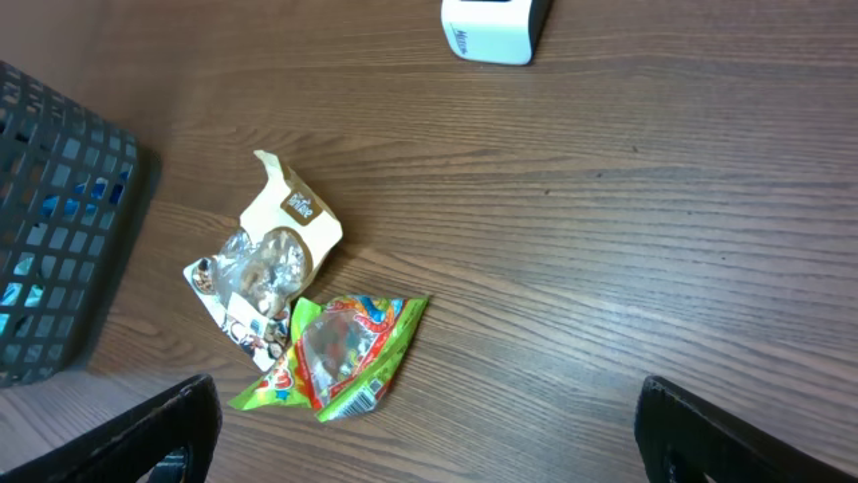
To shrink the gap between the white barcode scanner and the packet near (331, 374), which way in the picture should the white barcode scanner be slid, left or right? left
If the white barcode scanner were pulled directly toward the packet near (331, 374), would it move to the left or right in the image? left
